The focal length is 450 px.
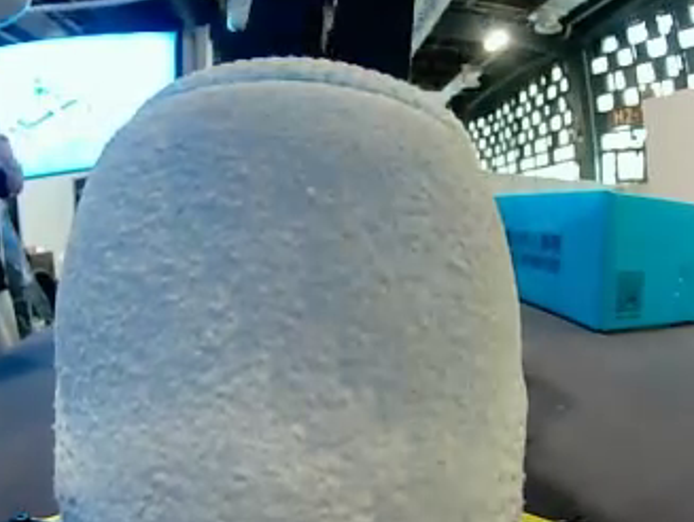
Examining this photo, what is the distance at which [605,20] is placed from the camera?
4.979m

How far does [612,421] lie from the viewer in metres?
0.214

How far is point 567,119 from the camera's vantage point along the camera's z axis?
6208 millimetres

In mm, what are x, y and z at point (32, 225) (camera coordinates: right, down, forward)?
(-2522, -387, 2991)

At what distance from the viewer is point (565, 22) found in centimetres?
553.3

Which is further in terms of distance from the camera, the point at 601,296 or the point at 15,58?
the point at 15,58

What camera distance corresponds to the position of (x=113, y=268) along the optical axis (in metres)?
0.048

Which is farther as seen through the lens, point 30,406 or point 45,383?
point 45,383

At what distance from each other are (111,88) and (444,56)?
6.875 metres

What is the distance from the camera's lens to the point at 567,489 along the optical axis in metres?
0.157

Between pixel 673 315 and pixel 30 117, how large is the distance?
7.130 ft

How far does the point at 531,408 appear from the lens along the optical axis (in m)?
0.242

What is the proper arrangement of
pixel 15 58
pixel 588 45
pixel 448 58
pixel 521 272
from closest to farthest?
pixel 521 272 < pixel 15 58 < pixel 588 45 < pixel 448 58

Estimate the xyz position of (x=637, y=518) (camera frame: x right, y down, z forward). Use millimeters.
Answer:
(121, 95, 128)

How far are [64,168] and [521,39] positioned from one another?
6.773 meters

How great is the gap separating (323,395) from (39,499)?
187 millimetres

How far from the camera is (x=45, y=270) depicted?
3.002 meters

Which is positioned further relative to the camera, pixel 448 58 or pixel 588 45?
pixel 448 58

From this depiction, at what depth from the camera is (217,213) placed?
0.049 m

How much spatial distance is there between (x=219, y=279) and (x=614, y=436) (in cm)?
23.7

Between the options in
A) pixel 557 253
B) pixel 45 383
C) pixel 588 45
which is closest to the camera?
pixel 45 383

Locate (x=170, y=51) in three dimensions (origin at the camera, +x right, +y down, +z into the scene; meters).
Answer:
(-0.767, -0.993, 1.785)

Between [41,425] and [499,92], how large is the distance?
8411mm
